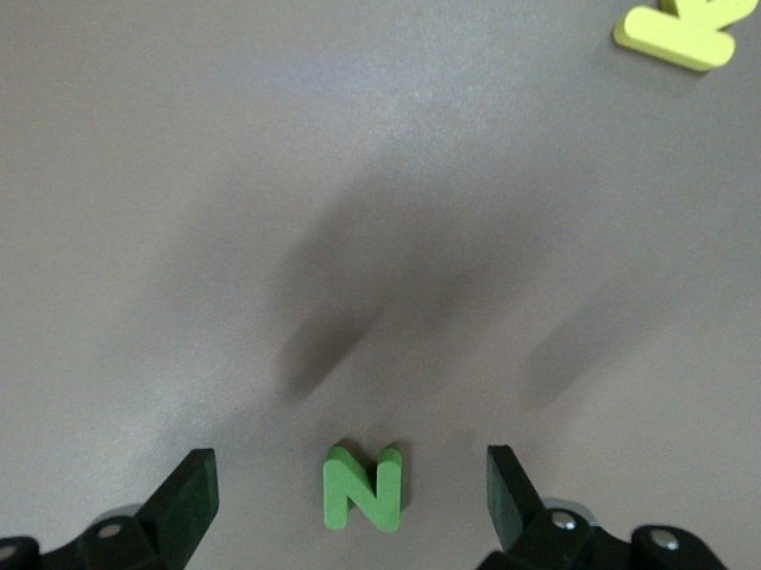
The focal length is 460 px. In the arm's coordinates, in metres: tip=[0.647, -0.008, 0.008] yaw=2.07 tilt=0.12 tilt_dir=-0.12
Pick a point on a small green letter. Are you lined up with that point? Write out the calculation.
Small green letter: at (345, 477)
Going straight down, the gripper lands at: (356, 436)
Gap right in the picture ≈ -0.004 m
Gap up in the picture ≈ -0.013 m
Picture right, in the arm's axes = (cos(yaw), sin(yaw)) = (cos(2.07), sin(2.07)) = (-0.479, 0.878)
Picture up, in the arm's axes = (-sin(yaw), cos(yaw)) = (-0.878, -0.479)
Move = gap right × picture right + gap up × picture up = -0.004 × (-0.479, 0.878) + (-0.013) × (-0.878, -0.479) = (0.013, 0.003) m
Goal = tip + move = (0.647, -0.008) + (0.013, 0.003) = (0.660, -0.005) m
Length of the move = √(0.013² + 0.003²) = 0.013 m
Lined up (within 0.02 m)? 0.013 < 0.02, so yes
